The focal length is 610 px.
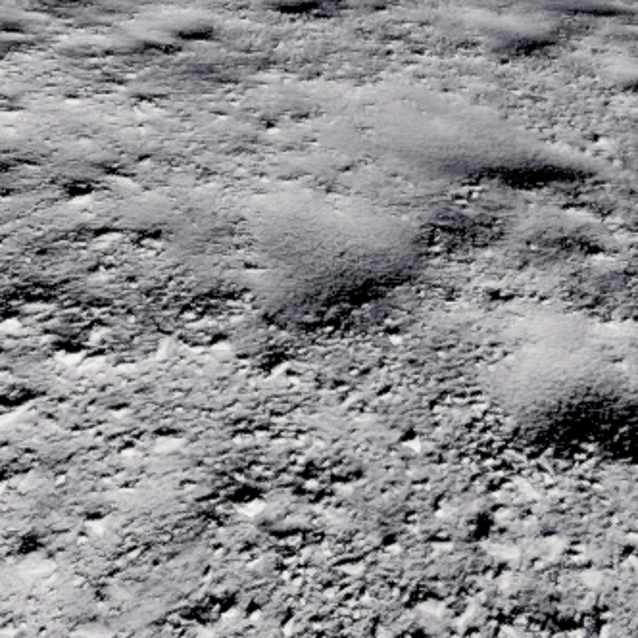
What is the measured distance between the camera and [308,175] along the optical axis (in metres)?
3.46

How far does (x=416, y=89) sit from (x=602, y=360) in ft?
9.00

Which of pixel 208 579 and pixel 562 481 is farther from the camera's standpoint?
pixel 562 481

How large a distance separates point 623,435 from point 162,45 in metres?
4.02

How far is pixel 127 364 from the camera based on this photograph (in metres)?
2.33

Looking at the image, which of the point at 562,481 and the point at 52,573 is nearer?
the point at 52,573

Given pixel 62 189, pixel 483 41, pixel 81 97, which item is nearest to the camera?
pixel 62 189

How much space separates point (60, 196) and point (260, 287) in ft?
3.78

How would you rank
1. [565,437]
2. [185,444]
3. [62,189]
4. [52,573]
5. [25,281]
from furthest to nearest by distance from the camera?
[62,189], [25,281], [565,437], [185,444], [52,573]

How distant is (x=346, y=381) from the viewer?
242cm

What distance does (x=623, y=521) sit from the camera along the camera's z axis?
215 centimetres

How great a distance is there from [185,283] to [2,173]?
48.9 inches

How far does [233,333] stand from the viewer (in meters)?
2.51

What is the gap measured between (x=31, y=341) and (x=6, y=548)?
2.63ft

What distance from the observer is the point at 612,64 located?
18.0 feet

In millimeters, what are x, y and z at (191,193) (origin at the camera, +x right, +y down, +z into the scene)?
(-669, -670, 3181)

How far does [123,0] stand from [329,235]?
3.39 metres

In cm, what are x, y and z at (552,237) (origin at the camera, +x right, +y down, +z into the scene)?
(128, -46, 333)

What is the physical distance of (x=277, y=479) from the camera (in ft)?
6.83

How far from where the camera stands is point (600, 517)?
7.06ft

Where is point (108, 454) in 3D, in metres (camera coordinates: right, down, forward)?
(-0.69, 0.43, 2.06)

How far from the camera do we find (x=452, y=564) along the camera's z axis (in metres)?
1.97

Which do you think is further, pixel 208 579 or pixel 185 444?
pixel 185 444
